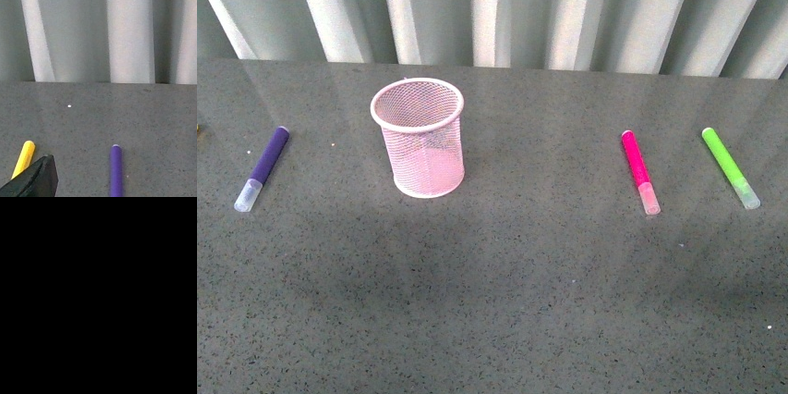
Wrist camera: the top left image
the depth at the spot at pixel [159, 76]?
Options: 68 centimetres | 146 centimetres
68 centimetres

the depth at the yellow pen seen at [24, 157]?
Options: 48 centimetres | 28 centimetres
48 centimetres

the depth at the spot at pixel [145, 191]?
Options: 19 centimetres | 42 centimetres
42 centimetres

